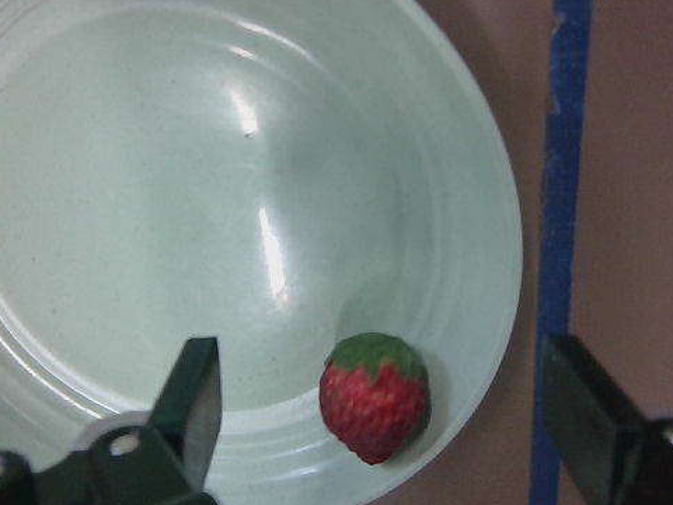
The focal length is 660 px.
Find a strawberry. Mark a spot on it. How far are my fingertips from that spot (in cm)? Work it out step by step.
Where the fingertips would meet: pixel (380, 363), depth ≈ 15.9 cm
Strawberry: pixel (373, 382), depth ≈ 18.9 cm
Ahead = object depth − fingertip depth = 18.9 − 15.9 = 3.0 cm
Right of the fingertips ≈ 0.0 cm
Down from the fingertips ≈ 1.3 cm
Total distance = √(ahead² + right² + down²) = √(3.0² + 0.0² + 1.3²) = 3.3 cm
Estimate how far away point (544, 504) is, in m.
0.233
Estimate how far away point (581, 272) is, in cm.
19.6
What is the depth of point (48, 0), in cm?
17.5
